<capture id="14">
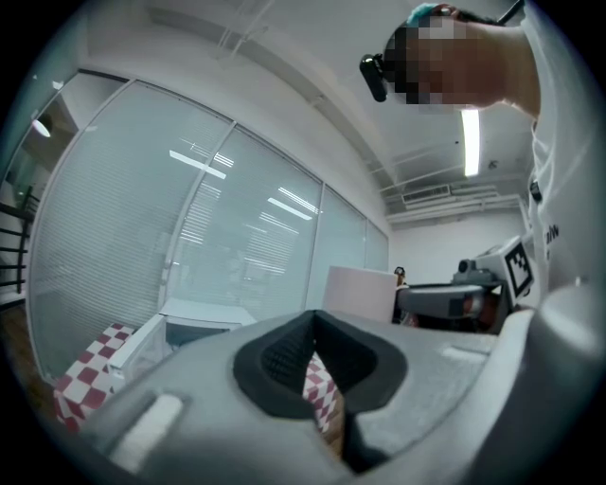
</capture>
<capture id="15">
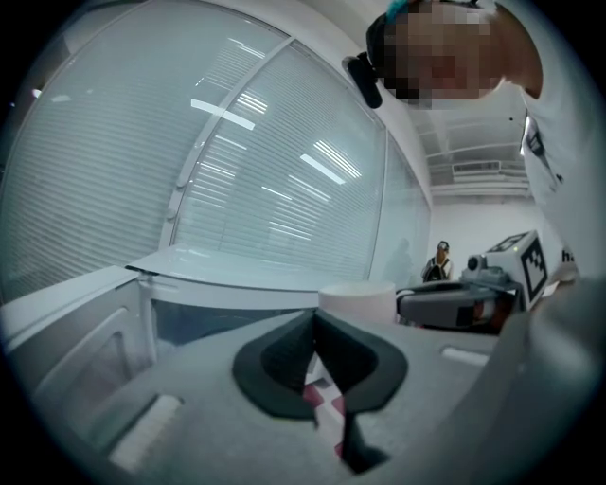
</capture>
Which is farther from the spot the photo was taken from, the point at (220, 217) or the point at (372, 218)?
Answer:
point at (372, 218)
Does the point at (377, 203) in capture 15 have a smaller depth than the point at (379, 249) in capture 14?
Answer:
Yes
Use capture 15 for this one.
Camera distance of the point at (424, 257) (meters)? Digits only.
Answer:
2.20
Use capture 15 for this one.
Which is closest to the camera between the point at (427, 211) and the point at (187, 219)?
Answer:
point at (187, 219)
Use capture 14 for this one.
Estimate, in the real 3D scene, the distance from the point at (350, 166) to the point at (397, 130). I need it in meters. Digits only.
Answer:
0.97
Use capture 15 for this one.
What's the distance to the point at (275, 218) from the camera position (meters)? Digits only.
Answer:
0.56
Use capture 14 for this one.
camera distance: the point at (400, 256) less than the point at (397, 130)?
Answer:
No
